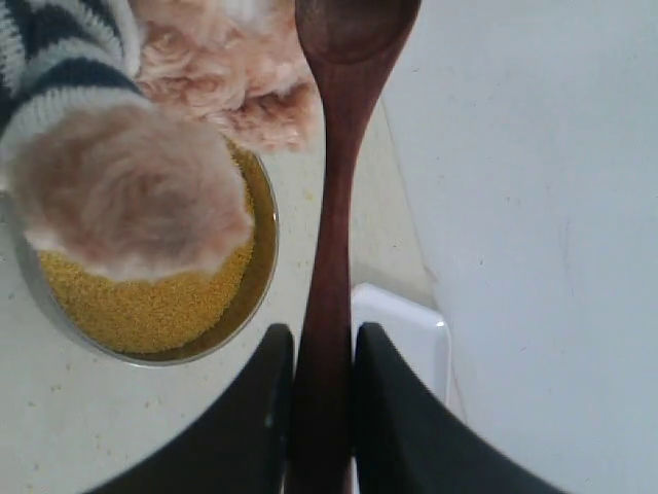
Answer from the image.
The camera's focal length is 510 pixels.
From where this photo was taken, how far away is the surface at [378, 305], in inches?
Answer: 19.0in
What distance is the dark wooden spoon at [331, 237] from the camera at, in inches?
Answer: 4.1in
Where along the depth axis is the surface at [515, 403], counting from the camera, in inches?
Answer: 22.2in
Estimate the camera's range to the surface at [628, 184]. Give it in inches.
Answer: 16.8in
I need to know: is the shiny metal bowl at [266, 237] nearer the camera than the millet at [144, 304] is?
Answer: no
